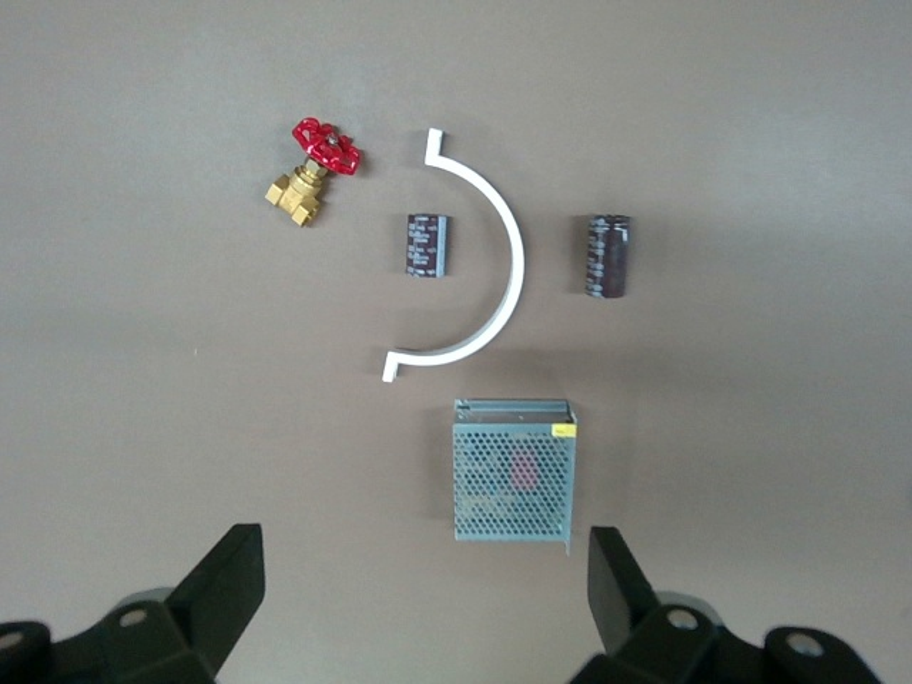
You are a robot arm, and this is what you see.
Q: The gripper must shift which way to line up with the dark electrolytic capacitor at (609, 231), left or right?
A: right
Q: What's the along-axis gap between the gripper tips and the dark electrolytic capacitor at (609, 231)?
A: 26.2 centimetres
